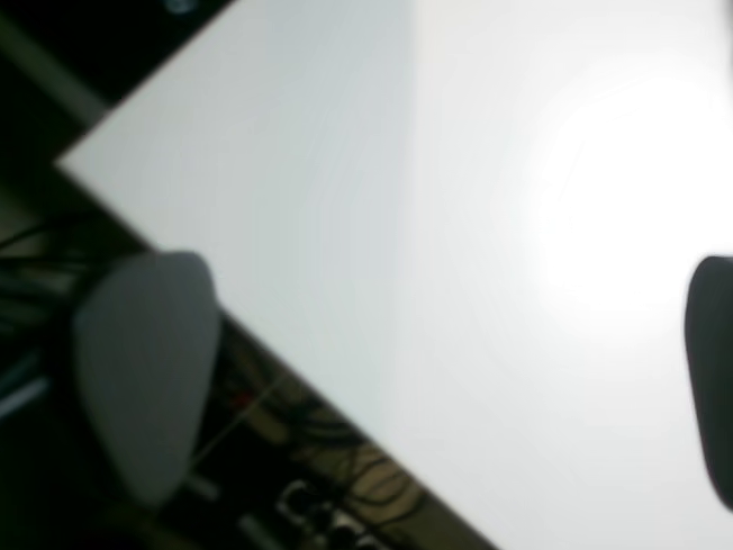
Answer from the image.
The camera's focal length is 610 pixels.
What's the distance between point column 63, row 128 and point column 660, row 425? Use cm. Leave out the unit.
110.5
Tell me the distance between the camera and point column 162, row 367. Use cm. Leave out the unit.
8.9
Checking: how far is point column 732, row 407 from point column 286, row 1? Use cm. Leave out the unit.
26.9
Nearer to camera: point column 63, row 128, or point column 732, row 407?
point column 732, row 407
Report the depth value at point column 286, row 1. Use cm. Leave out the unit.
28.9
How far are point column 403, row 221 and point column 162, row 367 from each other? Use cm. Leave out the unit.
18.1
What's the camera depth reading for point column 660, row 425? Use cm. Leave out the unit.
23.3
Please tell me the depth of point column 293, row 61 as seen from the camera. Use cm. Leave out the unit.
28.2
